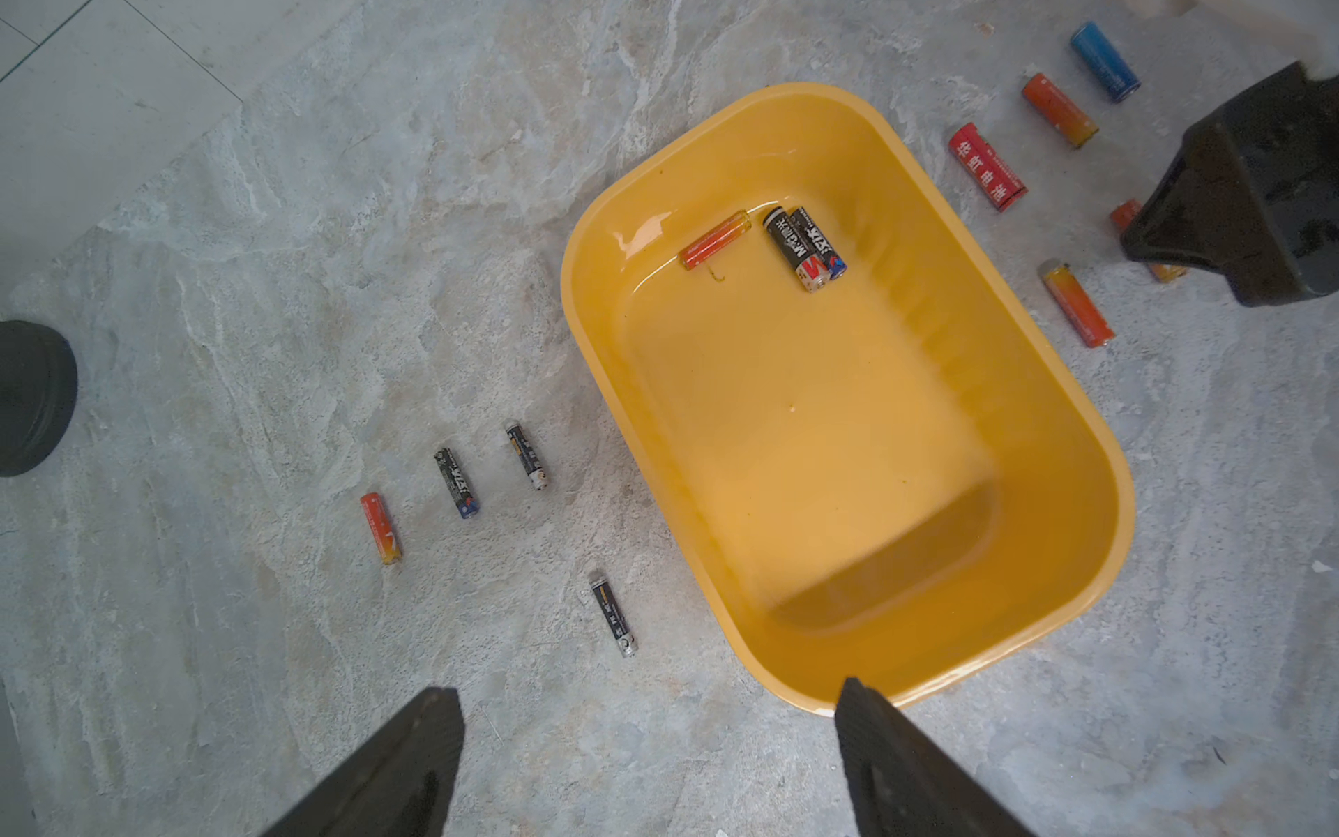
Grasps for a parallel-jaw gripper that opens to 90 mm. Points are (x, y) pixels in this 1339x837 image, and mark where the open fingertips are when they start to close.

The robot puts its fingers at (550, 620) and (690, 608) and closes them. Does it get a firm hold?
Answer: No

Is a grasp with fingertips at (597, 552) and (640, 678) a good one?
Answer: Yes

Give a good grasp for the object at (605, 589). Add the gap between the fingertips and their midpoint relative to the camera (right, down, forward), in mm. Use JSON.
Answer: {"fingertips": [[593, 629], [641, 601]], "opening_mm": 30, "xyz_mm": [-20, 94, 259]}

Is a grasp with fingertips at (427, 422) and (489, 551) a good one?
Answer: Yes

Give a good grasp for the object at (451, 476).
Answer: [[439, 497], [481, 468]]

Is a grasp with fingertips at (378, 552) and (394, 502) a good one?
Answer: No

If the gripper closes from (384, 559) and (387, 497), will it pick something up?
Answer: No

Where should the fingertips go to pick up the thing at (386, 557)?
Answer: [[366, 538], [407, 516]]

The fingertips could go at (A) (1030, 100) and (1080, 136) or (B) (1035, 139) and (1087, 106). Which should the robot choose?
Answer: B

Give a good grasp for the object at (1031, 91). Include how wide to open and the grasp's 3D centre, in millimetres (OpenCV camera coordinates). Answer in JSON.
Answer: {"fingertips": [[1028, 134], [1080, 98]], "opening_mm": 31, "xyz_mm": [215, -160, 251]}

